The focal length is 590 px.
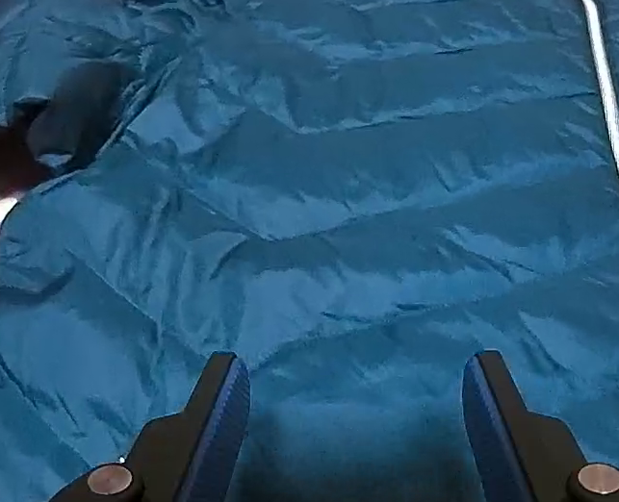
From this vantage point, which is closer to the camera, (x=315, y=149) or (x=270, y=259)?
(x=270, y=259)

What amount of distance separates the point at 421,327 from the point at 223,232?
8.0cm

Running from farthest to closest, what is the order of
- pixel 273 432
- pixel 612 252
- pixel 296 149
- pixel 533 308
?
pixel 296 149, pixel 612 252, pixel 533 308, pixel 273 432

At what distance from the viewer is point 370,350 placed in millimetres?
187

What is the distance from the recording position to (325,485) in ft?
0.529

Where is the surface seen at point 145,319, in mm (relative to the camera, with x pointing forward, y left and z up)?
(198, 57, -24)

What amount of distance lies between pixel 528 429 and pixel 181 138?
19.9 cm

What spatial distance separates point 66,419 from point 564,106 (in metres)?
0.266

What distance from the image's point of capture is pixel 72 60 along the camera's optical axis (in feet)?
0.742

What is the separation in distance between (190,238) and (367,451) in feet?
0.330

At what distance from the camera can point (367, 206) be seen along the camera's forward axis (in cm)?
23.0

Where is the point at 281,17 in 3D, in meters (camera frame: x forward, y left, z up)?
(0.308, 0.017, 0.128)

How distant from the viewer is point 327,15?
1.021 feet

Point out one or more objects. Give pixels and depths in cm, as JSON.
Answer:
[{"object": "jacket", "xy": [404, 166], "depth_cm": 24.3}]

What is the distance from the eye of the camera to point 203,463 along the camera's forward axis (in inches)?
3.53

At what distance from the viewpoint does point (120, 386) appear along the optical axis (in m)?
0.184

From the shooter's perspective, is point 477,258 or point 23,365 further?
point 477,258

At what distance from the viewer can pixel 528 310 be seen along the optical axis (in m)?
0.195
